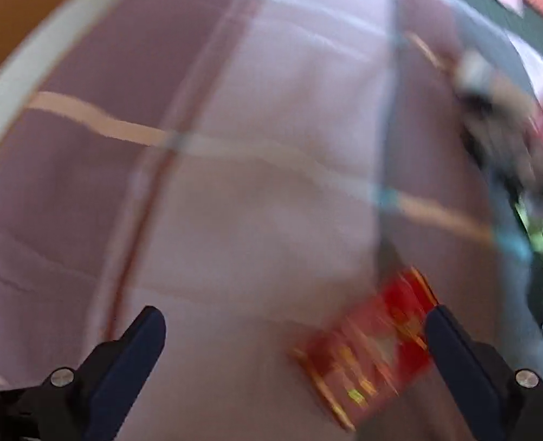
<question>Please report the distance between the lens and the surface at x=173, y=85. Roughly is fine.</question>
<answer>22cm</answer>
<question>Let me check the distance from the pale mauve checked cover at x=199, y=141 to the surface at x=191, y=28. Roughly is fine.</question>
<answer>12cm</answer>
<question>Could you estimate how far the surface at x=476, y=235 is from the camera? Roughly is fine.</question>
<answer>23cm</answer>
